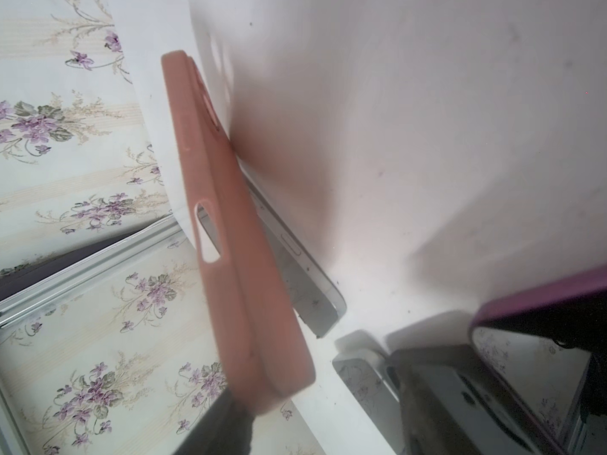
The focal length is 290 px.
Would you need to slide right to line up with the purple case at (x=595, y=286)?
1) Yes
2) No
1)
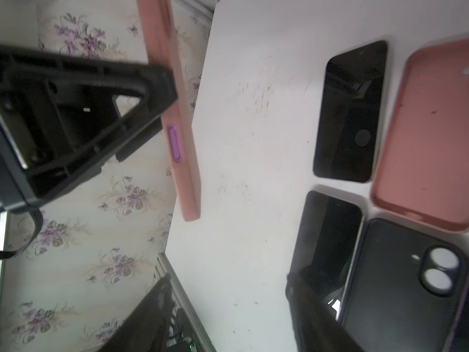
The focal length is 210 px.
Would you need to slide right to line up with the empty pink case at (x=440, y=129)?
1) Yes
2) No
1)
